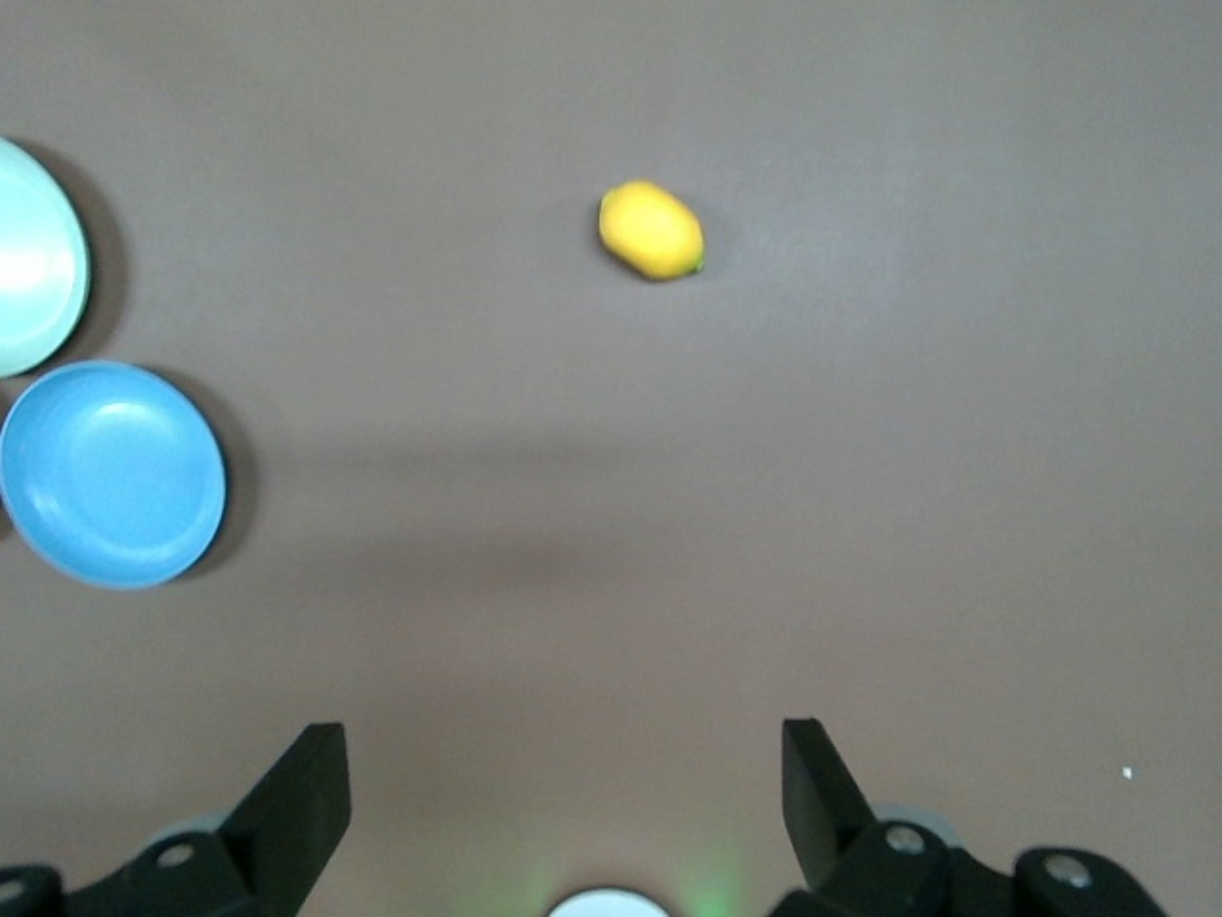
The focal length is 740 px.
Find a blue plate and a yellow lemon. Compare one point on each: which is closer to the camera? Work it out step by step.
Blue plate: at (111, 474), depth ≈ 65.2 cm
Yellow lemon: at (653, 230), depth ≈ 55.6 cm
Comparison: 55.6 < 65.2
Closer to the camera: yellow lemon
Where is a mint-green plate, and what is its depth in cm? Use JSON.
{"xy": [31, 251], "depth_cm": 62.1}
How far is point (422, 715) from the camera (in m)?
0.69
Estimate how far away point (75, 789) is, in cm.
72.2
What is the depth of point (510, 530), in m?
0.65
